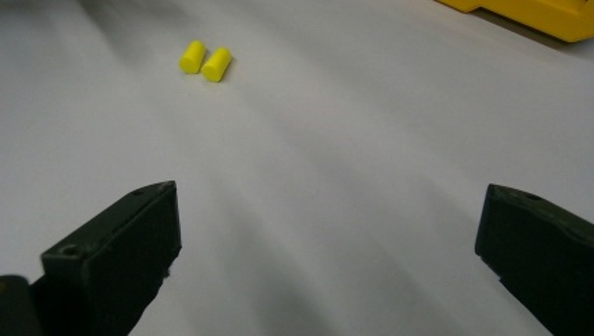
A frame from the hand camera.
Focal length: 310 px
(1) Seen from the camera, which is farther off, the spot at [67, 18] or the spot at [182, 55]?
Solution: the spot at [67, 18]
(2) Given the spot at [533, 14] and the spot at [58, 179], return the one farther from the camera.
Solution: the spot at [533, 14]
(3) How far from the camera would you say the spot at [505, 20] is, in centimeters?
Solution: roughly 20.9cm
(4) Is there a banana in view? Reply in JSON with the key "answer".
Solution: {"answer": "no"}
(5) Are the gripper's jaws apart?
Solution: Yes, they're apart
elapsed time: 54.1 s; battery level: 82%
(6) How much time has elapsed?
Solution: The elapsed time is 54.1 s.
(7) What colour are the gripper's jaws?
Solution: Black
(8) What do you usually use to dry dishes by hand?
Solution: A dish towel
